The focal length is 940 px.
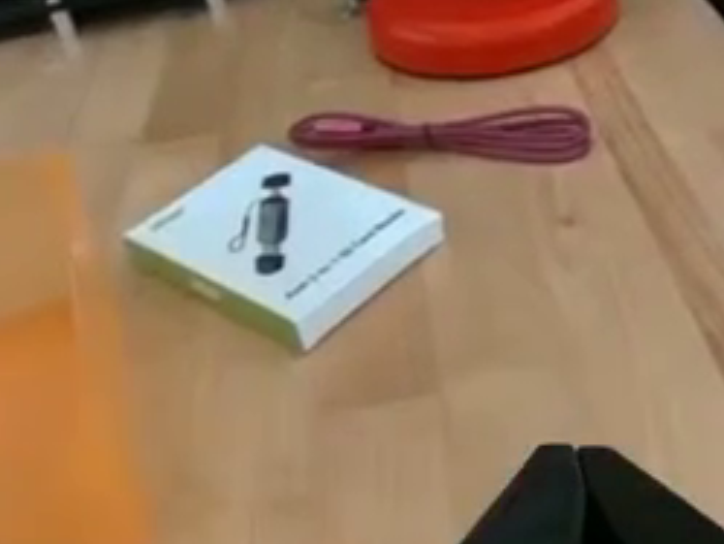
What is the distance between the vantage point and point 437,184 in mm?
445

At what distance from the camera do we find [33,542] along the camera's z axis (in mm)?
271

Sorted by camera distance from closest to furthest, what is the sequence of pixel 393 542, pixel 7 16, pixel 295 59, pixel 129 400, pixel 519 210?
pixel 393 542
pixel 129 400
pixel 519 210
pixel 295 59
pixel 7 16

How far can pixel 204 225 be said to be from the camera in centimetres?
42.6

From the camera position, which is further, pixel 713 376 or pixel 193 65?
pixel 193 65

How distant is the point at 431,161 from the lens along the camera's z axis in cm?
46.0

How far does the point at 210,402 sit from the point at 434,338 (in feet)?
0.284

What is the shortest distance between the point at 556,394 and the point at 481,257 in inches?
3.44

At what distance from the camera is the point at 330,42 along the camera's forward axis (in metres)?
0.600

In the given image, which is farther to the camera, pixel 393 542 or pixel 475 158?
pixel 475 158

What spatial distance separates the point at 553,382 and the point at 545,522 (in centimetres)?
25.2

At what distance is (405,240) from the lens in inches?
15.39

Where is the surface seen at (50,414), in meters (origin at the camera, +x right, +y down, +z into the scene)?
(-0.117, 0.055, 0.369)

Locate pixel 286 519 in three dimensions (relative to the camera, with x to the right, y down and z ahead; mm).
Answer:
(-24, 80, 303)

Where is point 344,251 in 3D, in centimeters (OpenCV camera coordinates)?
(-0.6, -0.8, 38.9)

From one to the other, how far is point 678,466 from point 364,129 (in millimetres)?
251

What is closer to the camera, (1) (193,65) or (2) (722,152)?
(2) (722,152)

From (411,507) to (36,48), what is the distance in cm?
51.5

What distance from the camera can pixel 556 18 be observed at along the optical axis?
51.1 centimetres

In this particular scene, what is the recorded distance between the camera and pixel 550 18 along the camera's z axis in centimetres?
51.0

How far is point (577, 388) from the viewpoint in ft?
1.054

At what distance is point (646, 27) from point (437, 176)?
18.0 centimetres

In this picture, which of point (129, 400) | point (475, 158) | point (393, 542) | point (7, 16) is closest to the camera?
point (393, 542)
